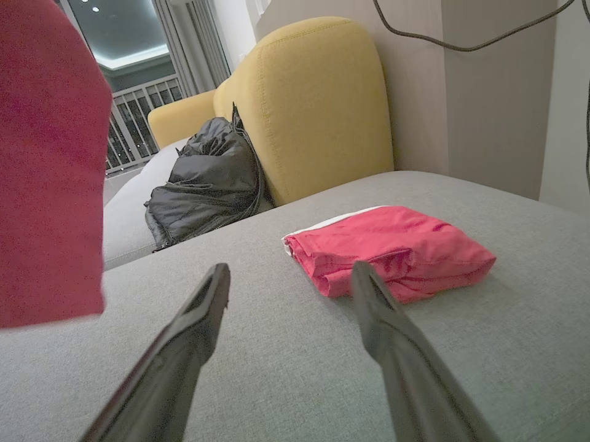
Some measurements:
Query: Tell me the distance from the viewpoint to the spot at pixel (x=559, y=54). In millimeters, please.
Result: Close to 575 mm.
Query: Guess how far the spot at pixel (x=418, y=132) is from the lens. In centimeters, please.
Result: I'd estimate 67.6 cm.
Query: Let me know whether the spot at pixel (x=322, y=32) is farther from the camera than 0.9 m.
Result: Nope.
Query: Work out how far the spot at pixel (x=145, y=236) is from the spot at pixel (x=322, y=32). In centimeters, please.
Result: Approximately 59.9 cm.
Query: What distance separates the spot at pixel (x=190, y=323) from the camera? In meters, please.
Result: 0.080 m, roughly.
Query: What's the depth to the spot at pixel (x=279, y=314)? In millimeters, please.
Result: 299 mm from the camera.
